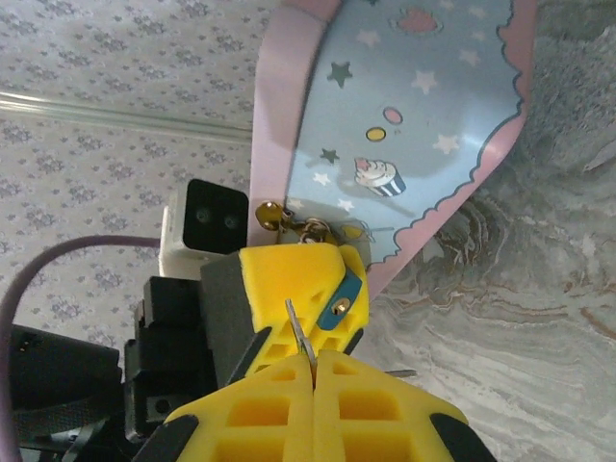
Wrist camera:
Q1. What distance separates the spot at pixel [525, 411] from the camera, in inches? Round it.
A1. 7 inches.

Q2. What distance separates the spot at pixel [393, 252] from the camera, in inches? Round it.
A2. 6 inches.

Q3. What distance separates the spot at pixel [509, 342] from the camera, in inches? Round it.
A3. 8 inches.

